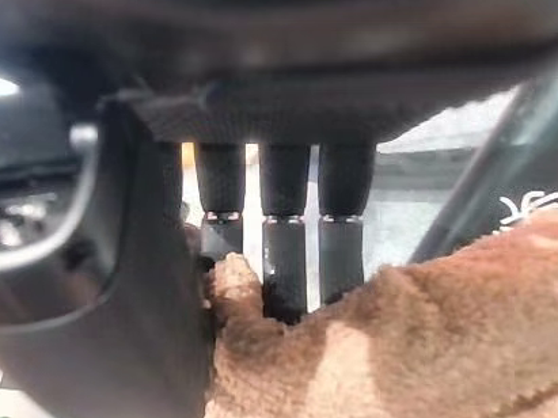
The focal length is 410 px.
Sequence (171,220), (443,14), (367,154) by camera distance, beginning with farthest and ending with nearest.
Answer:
1. (367,154)
2. (171,220)
3. (443,14)

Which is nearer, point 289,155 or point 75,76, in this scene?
point 75,76

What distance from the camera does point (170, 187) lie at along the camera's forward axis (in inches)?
3.14

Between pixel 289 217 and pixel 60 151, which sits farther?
pixel 289 217

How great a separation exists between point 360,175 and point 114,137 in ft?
0.230

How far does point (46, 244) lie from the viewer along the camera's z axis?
60 mm

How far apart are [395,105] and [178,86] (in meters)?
0.033

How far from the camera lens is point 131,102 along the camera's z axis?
0.202 feet

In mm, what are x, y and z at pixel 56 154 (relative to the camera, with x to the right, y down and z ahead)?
(-35, -9, 63)

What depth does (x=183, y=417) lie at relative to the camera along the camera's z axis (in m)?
0.090

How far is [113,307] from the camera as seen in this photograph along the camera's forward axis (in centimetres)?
6.9

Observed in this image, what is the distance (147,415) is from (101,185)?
0.181 ft

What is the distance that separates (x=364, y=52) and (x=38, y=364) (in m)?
0.076

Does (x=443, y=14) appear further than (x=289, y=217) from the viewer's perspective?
No

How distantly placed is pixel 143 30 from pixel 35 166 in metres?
0.029

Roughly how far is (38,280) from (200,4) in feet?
0.153

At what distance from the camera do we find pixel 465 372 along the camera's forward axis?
0.094 meters

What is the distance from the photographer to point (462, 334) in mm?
95

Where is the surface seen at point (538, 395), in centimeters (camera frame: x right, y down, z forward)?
(6.6, 4.8, 10.6)

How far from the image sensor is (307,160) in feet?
0.419

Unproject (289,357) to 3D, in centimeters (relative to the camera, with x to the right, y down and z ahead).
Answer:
(0.2, 3.5, 9.3)

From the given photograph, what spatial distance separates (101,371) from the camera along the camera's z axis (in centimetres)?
7.6

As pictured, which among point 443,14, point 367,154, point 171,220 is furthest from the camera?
point 367,154
